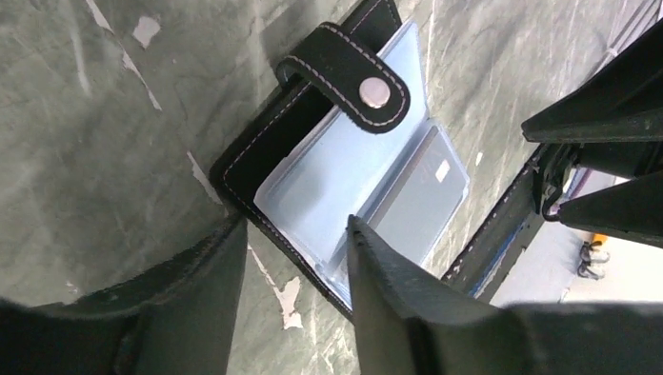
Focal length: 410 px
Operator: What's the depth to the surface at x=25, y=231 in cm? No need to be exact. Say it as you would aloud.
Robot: ten centimetres
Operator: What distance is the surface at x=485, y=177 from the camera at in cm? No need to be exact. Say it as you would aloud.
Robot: thirty-two centimetres
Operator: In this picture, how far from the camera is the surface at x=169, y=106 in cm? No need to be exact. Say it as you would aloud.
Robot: twelve centimetres
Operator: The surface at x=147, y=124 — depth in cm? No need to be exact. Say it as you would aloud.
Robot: eleven centimetres
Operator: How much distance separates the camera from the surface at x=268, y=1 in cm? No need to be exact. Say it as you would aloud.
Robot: thirteen centimetres
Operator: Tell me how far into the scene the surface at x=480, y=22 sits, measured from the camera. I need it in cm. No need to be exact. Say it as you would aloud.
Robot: twenty-three centimetres
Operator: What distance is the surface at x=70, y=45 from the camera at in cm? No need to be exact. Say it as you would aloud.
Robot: nine centimetres
